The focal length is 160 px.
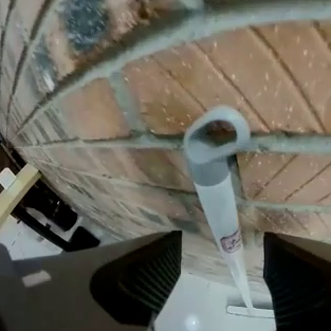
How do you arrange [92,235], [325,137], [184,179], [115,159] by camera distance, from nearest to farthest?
[325,137] → [184,179] → [115,159] → [92,235]

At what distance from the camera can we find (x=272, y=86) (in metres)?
0.048

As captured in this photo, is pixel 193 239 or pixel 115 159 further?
pixel 193 239

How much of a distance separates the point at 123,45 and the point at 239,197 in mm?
123

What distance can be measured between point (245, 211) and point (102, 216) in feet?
1.933

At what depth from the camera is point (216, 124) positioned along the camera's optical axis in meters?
0.083

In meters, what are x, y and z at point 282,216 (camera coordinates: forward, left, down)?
(0.102, -0.091, 0.044)

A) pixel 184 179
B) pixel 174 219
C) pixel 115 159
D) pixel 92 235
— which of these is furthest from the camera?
pixel 92 235

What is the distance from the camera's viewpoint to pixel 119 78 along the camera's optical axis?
0.092m

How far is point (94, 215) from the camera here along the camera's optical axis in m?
0.763

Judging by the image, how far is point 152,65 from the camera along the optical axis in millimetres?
74

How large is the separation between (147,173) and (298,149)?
5.09 inches

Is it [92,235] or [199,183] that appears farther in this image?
[92,235]

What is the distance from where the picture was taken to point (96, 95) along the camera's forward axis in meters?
0.115

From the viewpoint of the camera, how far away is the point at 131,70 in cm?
8.3

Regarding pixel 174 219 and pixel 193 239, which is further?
pixel 193 239

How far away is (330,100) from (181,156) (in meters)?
0.092

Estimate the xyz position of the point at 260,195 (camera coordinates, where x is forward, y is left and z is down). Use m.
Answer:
(0.098, -0.065, 0.023)

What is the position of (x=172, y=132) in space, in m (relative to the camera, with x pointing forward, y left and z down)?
(0.099, -0.004, -0.020)

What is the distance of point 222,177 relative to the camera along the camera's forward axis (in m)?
0.094

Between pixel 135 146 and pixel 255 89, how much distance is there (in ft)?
0.335

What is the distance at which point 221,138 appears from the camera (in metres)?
0.086

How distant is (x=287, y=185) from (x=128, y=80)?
11.5cm
